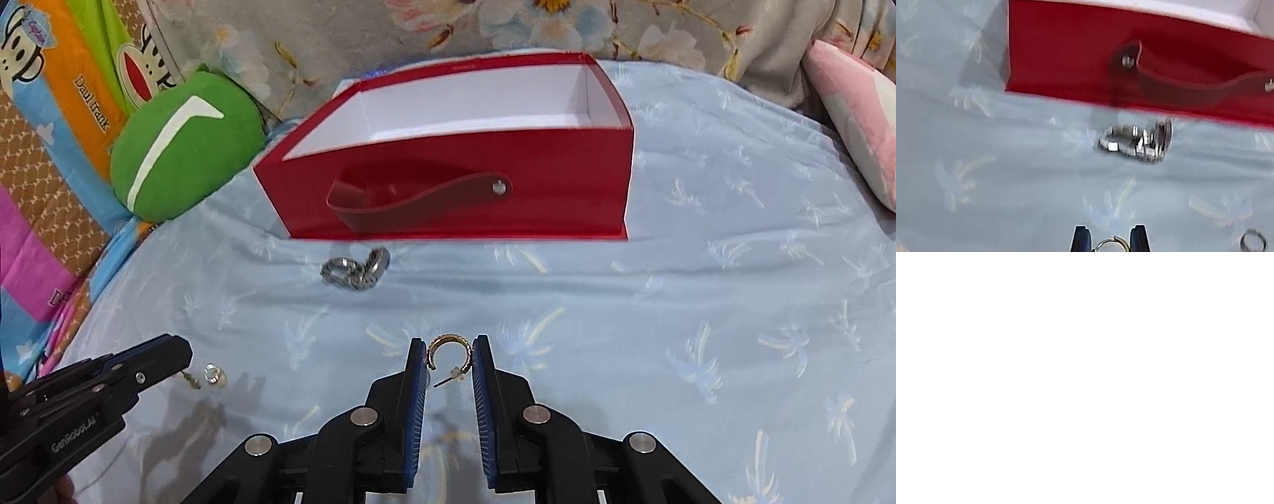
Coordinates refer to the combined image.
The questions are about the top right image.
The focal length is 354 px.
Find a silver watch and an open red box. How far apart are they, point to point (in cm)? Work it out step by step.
Silver watch: pixel (1136, 141), depth ≈ 26.3 cm
Open red box: pixel (1167, 48), depth ≈ 26.4 cm
Difference in the image plane ≈ 7.6 cm
Depth difference = 26.4 - 26.3 = 0.1 cm
Straight-line distance = sqrt(difference in the image plane^2 + depth difference^2) = sqrt(7.6^2 + 0.1^2) = 7.6 cm
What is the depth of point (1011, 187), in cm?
22.6
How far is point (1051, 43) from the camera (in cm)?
26.2
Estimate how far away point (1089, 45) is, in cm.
26.3
